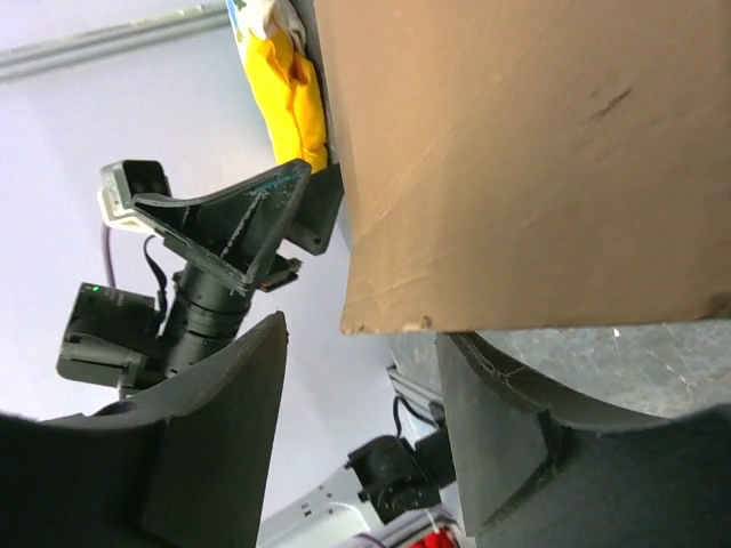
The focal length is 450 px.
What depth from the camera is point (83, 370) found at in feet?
1.057

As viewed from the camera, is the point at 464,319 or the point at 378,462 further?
the point at 378,462

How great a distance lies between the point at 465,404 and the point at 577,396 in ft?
0.101

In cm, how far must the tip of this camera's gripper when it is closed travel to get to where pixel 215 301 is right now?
20.6

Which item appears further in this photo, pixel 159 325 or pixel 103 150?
pixel 103 150

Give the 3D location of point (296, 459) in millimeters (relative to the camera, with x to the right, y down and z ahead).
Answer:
(-126, 338, 815)

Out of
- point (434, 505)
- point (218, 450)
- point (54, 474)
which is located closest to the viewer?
point (54, 474)

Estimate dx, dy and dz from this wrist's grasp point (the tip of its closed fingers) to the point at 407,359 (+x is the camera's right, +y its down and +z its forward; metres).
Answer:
(0.068, 0.115, 0.552)

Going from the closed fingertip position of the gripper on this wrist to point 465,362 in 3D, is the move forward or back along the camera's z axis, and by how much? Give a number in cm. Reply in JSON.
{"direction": "back", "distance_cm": 4.2}

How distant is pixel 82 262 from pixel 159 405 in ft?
2.616

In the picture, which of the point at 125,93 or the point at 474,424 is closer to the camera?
the point at 474,424

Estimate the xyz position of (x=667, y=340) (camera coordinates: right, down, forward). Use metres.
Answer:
(0.155, 0.033, 0.226)

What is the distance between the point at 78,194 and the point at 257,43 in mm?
451

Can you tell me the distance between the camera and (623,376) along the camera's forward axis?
0.872ft

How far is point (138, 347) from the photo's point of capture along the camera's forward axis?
322 millimetres

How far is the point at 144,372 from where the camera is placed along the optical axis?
33.8 centimetres

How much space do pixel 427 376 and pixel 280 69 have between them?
0.442 m

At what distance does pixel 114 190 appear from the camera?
324mm

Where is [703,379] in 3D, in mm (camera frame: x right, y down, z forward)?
(165, 51, 215)

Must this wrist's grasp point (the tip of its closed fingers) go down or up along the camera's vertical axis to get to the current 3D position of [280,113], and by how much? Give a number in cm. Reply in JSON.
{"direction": "up", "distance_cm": 22.9}

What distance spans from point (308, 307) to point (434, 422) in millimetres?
314

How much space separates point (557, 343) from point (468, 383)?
23.9cm

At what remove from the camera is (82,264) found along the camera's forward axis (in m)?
0.740

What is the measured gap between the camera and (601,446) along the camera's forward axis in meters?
0.047

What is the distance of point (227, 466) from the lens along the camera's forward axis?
85 millimetres

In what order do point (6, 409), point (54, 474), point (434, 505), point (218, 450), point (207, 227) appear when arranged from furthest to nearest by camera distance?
point (6, 409) > point (434, 505) > point (207, 227) > point (218, 450) > point (54, 474)

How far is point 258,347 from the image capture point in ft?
0.365
